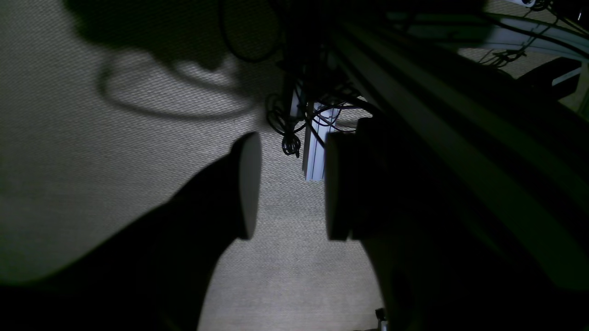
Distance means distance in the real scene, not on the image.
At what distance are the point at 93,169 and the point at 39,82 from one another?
9.56 inches

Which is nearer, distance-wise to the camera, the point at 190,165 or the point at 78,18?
the point at 78,18

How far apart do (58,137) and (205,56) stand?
45.5 cm

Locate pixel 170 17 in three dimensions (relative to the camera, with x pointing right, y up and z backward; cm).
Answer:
(-25.9, 30.4, -50.0)

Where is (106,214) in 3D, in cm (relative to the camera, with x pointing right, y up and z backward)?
(-61.7, -14.7, -79.2)

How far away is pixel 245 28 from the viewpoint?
52.0 cm

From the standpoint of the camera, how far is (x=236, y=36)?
52.7 centimetres

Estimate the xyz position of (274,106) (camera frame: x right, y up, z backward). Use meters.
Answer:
(-0.062, 0.153, -0.619)

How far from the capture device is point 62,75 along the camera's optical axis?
0.55 meters

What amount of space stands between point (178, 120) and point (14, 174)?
523 mm

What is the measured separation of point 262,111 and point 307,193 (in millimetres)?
297

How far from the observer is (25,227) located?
809mm

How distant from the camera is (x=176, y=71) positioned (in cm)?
56.1

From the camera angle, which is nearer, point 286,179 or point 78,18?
point 78,18

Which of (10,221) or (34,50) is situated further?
(10,221)

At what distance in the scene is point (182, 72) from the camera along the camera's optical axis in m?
0.56

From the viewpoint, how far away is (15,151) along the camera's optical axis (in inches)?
25.54

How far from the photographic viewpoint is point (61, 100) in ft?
1.91

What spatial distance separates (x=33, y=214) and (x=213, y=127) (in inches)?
26.95

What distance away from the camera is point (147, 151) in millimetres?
673

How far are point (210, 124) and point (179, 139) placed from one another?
0.10m
